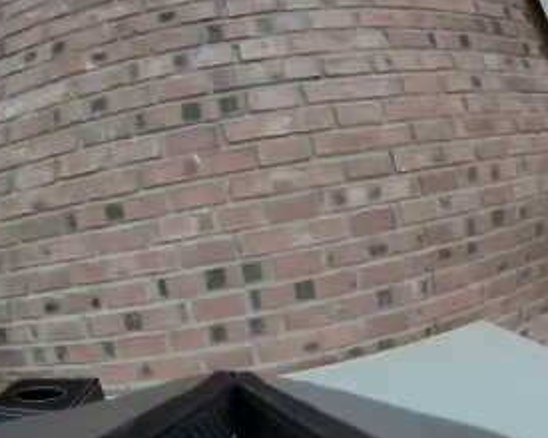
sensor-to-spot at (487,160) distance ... 70 cm.
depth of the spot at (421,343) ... 63 cm.
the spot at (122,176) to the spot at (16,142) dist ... 29 cm.
